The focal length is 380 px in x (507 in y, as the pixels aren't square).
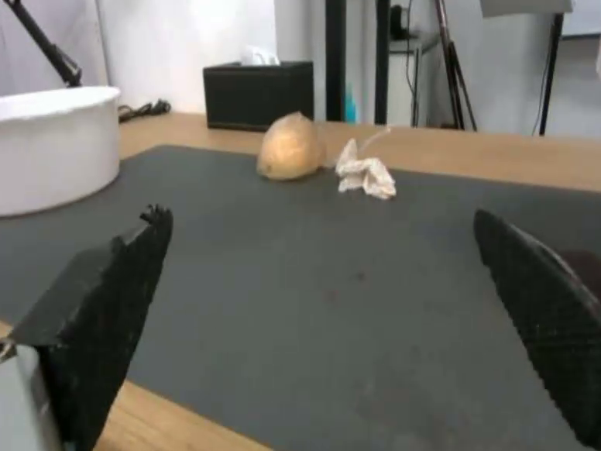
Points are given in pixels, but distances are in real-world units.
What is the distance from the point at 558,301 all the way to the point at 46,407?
11.1cm

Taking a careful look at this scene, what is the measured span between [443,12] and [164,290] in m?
2.695

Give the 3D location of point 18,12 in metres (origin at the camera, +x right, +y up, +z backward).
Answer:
(-0.653, 0.369, -0.859)

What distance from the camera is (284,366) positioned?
24.9cm

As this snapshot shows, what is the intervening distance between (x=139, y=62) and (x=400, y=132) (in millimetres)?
719

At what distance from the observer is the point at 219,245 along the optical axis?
382mm

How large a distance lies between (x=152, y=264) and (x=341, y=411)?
5.77 inches

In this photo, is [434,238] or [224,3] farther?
[224,3]

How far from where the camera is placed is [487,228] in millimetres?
122

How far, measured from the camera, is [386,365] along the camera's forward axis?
0.804 ft

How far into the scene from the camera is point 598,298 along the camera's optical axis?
0.079 m

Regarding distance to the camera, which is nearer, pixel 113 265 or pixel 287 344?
pixel 113 265

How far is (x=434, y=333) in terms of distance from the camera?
26.6 cm

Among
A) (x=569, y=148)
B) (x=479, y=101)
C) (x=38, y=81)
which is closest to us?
(x=569, y=148)

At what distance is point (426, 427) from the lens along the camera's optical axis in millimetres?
208

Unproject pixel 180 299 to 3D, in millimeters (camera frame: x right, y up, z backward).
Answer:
(-100, -46, -312)

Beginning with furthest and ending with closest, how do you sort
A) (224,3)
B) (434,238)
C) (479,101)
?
(479,101), (224,3), (434,238)

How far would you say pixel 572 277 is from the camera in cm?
8.6

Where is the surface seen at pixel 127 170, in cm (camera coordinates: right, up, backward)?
(-27.4, 6.6, -59.4)

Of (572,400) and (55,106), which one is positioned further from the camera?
(55,106)

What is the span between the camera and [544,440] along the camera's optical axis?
0.199 metres

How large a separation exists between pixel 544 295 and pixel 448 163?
1.634ft

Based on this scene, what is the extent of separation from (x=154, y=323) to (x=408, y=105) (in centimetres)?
172.8
